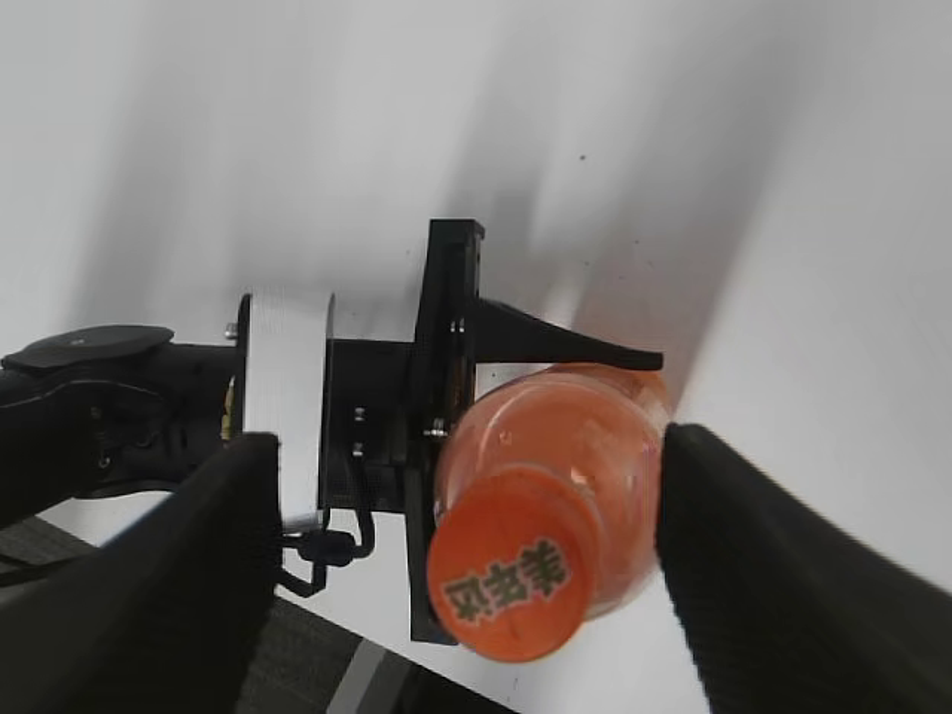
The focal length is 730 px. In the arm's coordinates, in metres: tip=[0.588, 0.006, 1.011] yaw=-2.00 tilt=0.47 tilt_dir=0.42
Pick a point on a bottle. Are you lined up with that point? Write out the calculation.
Bottle: at (551, 464)
Spot straight below the gripper: (539, 421)
Error right in the image ≈ 0.006 m
Error up in the image ≈ -0.006 m
Image right, in the arm's axes = (cos(yaw), sin(yaw)) = (cos(-2.00), sin(-2.00)) = (-0.416, -0.909)
Image up, in the arm's axes = (-sin(yaw), cos(yaw)) = (0.909, -0.416)
Move = error right × image right + error up × image up = 0.006 × (-0.416, -0.909) + (-0.006) × (0.909, -0.416) = (-0.008, -0.003) m
Target = tip + move = (0.588, 0.006) + (-0.008, -0.003) = (0.580, 0.003) m
Distance to move = √((-0.008)² + (-0.003)²) = 0.009 m
Lined up (within 0.02 m)? 0.009 < 0.02, so yes
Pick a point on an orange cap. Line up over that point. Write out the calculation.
Orange cap: at (510, 568)
Spot straight below the gripper: (539, 421)
Error right in the image ≈ 0.005 m (measured parallel to the ground, though from here the point appears left of the landing spot)
Error up in the image ≈ -0.016 m
Image right, in the arm's axes = (cos(yaw), sin(yaw)) = (cos(-2.00), sin(-2.00)) = (-0.416, -0.909)
Image up, in the arm's axes = (-sin(yaw), cos(yaw)) = (0.909, -0.416)
Move = error right × image right + error up × image up = 0.005 × (-0.416, -0.909) + (-0.016) × (0.909, -0.416) = (-0.017, 0.002) m
Target = tip + move = (0.588, 0.006) + (-0.017, 0.002) = (0.571, 0.008) m
Distance to move = √((-0.017)² + 0.002²) = 0.017 m
Already lined up (within 0.02 m)? 0.017 < 0.02, so yes
